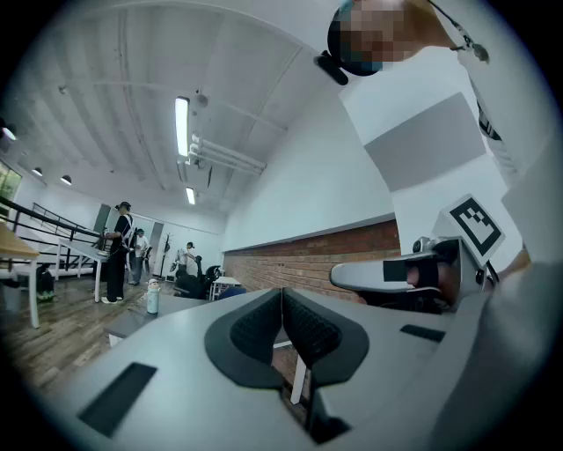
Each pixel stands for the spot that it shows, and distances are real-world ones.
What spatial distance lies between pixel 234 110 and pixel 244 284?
10.285ft

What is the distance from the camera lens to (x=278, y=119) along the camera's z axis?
6.116ft

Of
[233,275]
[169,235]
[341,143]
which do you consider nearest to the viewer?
[341,143]

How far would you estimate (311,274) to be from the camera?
3.456ft

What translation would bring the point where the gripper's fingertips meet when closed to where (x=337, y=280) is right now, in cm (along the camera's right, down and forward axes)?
(5.8, 1.4, 3.4)

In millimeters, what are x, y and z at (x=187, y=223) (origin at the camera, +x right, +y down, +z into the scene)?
(-4092, -40, 5043)

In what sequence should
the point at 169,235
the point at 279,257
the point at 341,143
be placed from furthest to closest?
the point at 169,235, the point at 279,257, the point at 341,143

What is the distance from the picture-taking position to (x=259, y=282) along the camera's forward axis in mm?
1869

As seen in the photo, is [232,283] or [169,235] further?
[169,235]

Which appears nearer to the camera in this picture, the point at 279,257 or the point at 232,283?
the point at 279,257

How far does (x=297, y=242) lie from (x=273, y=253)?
0.518m

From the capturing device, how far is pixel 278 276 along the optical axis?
146.4cm

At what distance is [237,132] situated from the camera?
217.0 cm

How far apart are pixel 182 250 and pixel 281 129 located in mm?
5691

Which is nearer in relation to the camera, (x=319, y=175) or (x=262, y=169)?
(x=319, y=175)

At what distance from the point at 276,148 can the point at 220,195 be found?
2996mm

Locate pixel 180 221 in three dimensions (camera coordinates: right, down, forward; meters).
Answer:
(-4.369, -0.116, 4.900)

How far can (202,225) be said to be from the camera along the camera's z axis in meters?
5.349

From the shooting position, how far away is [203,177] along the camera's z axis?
2.910 metres

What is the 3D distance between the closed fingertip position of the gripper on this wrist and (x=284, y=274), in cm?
135.7

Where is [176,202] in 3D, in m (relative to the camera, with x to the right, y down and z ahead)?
(-4.648, -0.971, 4.881)

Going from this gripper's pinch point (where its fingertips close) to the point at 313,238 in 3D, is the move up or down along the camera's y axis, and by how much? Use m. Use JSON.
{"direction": "down", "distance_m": 0.070}

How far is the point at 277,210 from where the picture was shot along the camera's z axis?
5.034 feet

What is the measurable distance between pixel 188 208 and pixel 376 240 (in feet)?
21.373

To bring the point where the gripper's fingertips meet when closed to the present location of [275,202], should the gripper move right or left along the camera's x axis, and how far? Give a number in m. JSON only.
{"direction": "left", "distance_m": 0.087}

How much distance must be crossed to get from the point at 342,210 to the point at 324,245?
0.351 meters

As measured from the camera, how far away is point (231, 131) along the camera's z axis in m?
2.146
